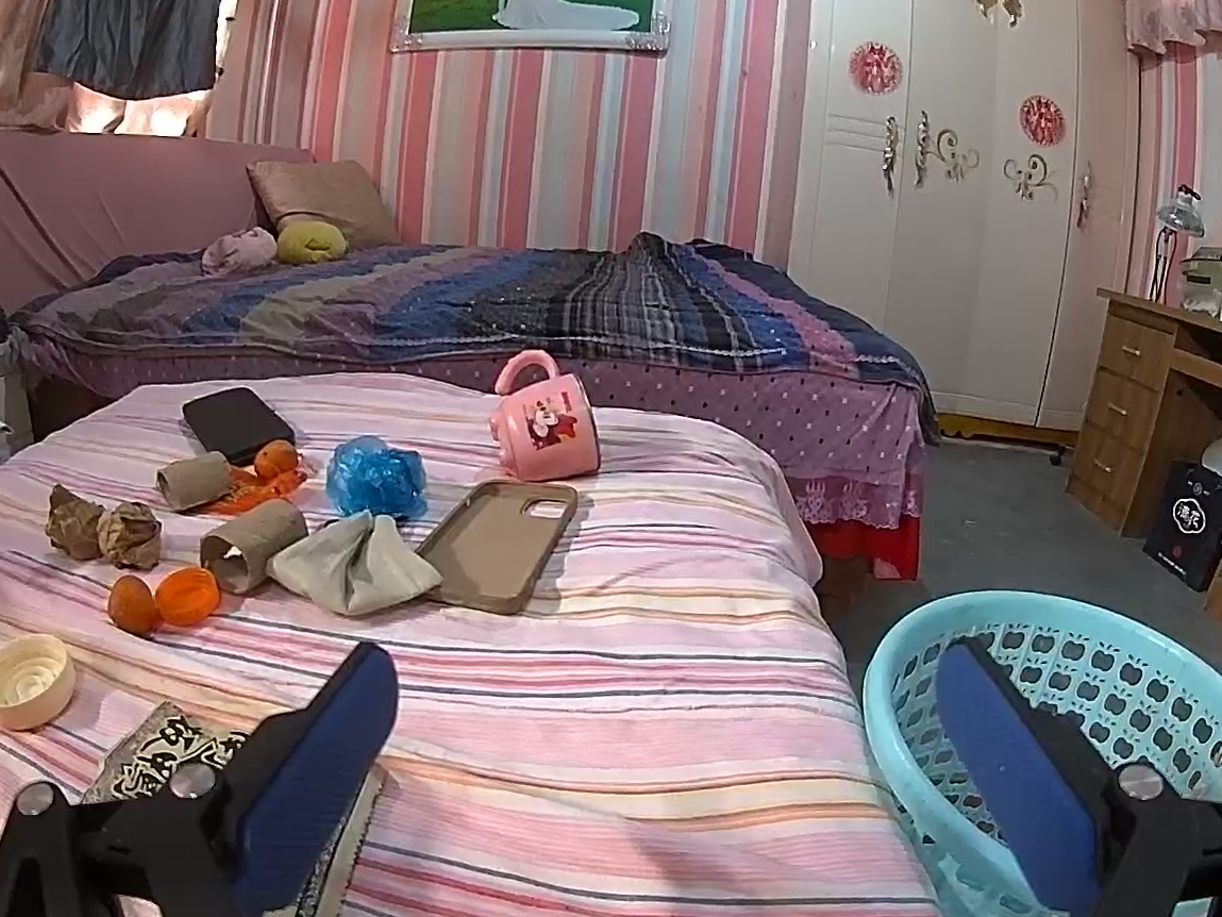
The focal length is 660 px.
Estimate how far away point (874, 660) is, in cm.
30.0
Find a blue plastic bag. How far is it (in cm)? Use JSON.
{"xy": [369, 476], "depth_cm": 38.7}
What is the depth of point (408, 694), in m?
0.266
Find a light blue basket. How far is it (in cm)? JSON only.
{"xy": [1142, 696], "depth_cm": 31.9}
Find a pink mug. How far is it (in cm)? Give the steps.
Position in the image: (540, 428)
Edge pixels: (491, 425), (588, 405)
Apparent size = sqrt((588 - 491)^2 + (425 - 405)^2) = 99 px
Actual size ≈ 7.6 cm
Distance from the camera = focal length * actual size / apparent size = 660 * 7.6 / 99 = 50.7 cm
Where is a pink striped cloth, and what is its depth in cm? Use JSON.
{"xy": [635, 873], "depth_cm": 19.4}
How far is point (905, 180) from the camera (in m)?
2.208
